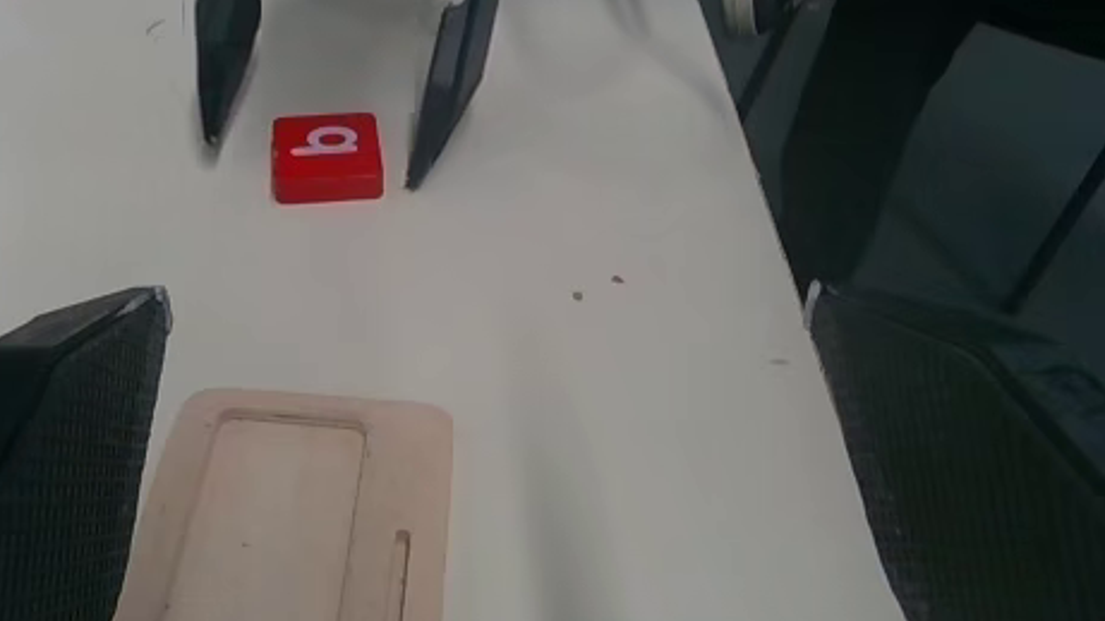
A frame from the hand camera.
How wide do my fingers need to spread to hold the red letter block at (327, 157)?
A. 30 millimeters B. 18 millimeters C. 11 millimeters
A

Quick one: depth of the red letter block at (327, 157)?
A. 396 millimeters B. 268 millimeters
B

